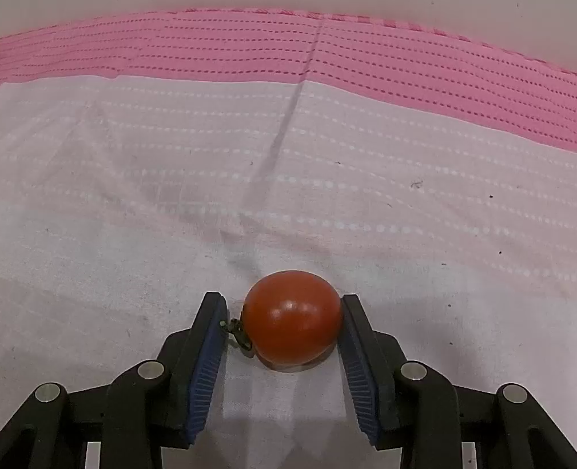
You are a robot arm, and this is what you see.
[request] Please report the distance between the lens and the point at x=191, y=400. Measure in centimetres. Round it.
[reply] 7 cm
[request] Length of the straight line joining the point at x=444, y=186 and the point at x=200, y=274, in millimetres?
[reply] 127 mm
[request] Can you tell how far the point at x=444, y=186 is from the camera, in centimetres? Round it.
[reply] 17 cm
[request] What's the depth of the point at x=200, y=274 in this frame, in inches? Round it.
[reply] 5 in
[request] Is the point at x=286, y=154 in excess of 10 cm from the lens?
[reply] yes
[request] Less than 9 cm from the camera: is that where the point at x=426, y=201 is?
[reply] no
